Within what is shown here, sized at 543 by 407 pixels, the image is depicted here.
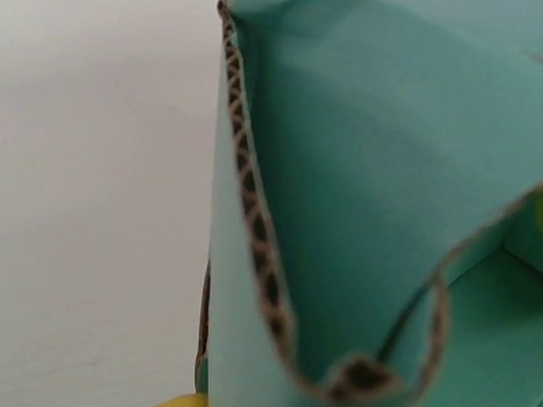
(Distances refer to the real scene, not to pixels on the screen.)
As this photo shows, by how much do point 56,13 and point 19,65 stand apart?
0.047m

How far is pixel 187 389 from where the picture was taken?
0.214 metres

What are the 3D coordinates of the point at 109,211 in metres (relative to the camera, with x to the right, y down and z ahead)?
(-0.076, 0.004, 0.245)

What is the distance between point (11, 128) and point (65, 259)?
76 mm

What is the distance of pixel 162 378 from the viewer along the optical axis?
213mm

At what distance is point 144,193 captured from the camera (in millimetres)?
257

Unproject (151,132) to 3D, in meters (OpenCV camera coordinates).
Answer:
(-0.063, -0.037, 0.278)

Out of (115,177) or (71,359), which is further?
(115,177)

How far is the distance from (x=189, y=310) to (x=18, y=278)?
0.074 metres

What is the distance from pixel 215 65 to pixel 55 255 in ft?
0.501

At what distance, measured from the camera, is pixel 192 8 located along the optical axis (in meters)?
0.339

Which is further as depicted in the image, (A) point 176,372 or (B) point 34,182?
(B) point 34,182

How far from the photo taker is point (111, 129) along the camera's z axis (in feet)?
0.887

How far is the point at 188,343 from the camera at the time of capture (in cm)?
22.5

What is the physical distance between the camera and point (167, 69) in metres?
0.305

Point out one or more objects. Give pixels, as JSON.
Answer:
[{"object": "paper box", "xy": [370, 167]}]

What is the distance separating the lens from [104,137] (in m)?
0.266

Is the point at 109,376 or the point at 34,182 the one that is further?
the point at 34,182
